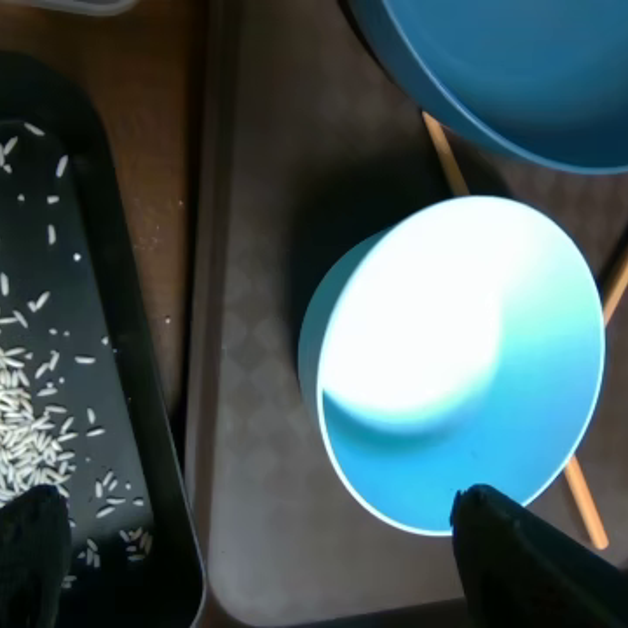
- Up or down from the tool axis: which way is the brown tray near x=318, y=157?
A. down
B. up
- B
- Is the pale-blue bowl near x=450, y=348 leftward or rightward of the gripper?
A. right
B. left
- A
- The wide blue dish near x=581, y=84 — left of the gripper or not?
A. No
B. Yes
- A
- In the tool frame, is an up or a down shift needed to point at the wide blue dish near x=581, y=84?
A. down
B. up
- B
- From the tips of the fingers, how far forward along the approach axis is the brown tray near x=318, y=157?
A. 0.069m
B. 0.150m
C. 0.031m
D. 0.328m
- B
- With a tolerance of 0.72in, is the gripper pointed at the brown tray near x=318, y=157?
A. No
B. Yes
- A
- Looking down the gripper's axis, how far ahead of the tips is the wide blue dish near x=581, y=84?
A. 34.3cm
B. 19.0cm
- B
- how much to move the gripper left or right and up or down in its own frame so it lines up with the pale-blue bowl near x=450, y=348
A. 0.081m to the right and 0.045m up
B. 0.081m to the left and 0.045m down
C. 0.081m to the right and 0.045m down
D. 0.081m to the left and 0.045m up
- C
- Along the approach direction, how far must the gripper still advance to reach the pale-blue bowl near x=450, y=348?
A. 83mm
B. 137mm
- B
